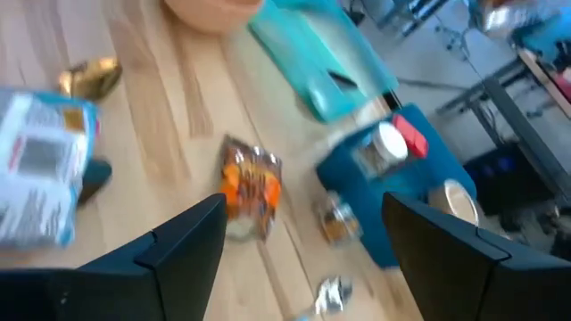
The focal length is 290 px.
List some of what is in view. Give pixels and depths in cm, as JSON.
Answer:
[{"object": "orange-and-red snack packet", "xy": [251, 191], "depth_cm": 30.4}]

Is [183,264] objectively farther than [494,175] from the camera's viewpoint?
No

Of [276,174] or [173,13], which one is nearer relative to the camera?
[276,174]

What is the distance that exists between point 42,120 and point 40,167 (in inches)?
1.59

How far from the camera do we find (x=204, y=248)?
82 mm

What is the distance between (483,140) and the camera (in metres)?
3.180

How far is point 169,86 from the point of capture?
1.120 ft

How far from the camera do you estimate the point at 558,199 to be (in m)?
2.080

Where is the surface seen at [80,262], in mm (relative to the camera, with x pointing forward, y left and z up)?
(220, 156, -80)

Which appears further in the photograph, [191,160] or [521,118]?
[521,118]

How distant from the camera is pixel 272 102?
0.423 m

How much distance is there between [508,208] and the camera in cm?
231.3

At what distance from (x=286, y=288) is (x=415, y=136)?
0.281m

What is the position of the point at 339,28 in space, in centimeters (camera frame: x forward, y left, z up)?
(57.7, -11.0, 25.7)

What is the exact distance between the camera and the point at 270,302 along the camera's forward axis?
0.283 m

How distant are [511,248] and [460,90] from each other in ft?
14.013

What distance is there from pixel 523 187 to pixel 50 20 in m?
2.839

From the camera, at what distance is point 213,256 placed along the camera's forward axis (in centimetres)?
9.0
